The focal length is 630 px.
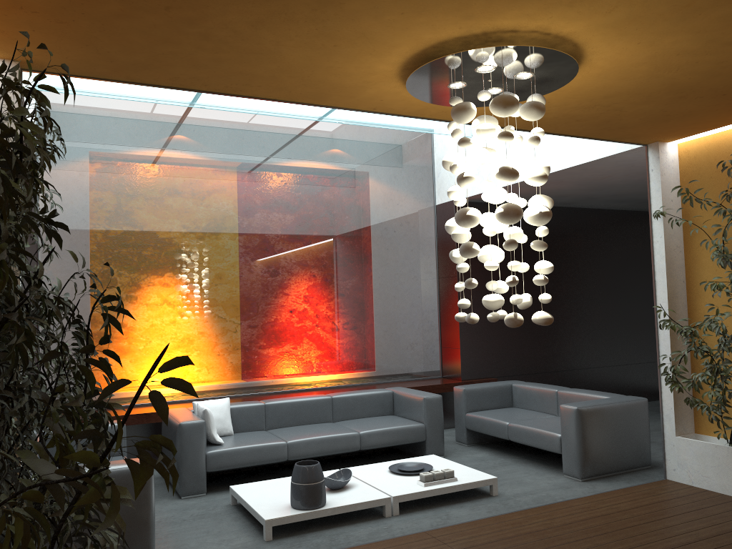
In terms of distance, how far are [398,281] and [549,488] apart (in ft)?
12.3

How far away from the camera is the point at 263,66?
3628mm

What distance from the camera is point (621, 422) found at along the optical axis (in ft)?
19.2

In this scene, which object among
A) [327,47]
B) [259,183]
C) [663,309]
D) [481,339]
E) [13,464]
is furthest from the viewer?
[481,339]

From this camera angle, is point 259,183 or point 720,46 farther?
point 259,183

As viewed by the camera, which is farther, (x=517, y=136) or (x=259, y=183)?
(x=259, y=183)

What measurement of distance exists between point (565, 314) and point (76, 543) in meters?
7.22

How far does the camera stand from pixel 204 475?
18.3 feet

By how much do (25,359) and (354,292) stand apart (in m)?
6.95

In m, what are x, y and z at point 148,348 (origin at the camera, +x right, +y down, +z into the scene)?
(-2.44, 0.83, 7.12)

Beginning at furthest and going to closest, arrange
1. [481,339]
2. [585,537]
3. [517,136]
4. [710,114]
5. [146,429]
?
[481,339] → [146,429] → [710,114] → [585,537] → [517,136]

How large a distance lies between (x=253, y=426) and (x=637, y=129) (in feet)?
14.9

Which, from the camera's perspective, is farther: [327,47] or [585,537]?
[585,537]

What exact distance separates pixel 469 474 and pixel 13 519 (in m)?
4.29

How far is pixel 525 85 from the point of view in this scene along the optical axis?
153 inches

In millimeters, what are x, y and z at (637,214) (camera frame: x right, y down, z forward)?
(4290, -944, 10025)

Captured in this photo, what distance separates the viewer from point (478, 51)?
3.34 m

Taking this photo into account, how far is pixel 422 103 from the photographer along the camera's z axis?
4.37m

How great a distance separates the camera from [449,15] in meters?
3.06

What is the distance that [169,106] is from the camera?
24.2 feet

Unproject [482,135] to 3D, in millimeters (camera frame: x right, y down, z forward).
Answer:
(676, -804, 3666)

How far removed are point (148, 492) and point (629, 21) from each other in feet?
12.7

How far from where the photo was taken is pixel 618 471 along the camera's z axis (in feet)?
19.1
